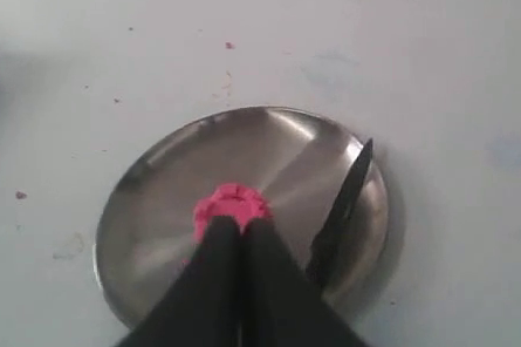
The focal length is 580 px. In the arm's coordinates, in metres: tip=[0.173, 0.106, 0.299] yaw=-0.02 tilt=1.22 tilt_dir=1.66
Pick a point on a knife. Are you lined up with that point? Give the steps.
Knife: pixel (342, 208)
Where the gripper would land if lowered straight down: below the image
Gap right in the image ≈ 0.009 m
Gap up in the image ≈ 0.253 m
Image right, in the arm's axes = (cos(yaw), sin(yaw)) = (cos(-0.02), sin(-0.02)) = (1.000, -0.020)
Image up, in the arm's axes = (-sin(yaw), cos(yaw)) = (0.020, 1.000)
Move = gap right * image right + gap up * image up = 0.009 * (1.000, -0.020) + 0.253 * (0.020, 1.000) = (0.014, 0.253) m
Target = tip + move = (0.173, 0.106) + (0.014, 0.253) = (0.187, 0.359) m
Distance to move = sqrt(0.014^2 + 0.253^2) = 0.253 m
Lined up (within 0.02 m)? 0.253 >= 0.02, so no
